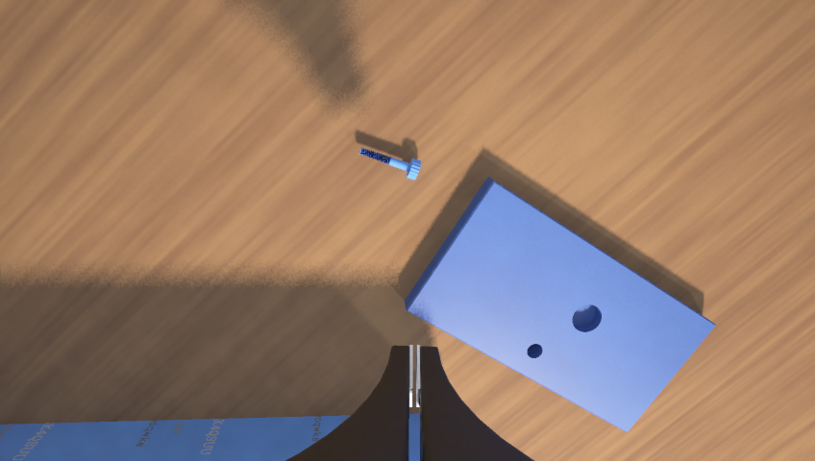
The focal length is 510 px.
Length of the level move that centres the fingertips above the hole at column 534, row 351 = 5.8 cm
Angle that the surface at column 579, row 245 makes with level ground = 1 deg
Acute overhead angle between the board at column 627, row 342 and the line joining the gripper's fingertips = 31 deg
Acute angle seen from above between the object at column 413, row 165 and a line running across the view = 20 deg
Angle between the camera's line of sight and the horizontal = 73 deg
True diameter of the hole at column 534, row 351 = 0.6 cm
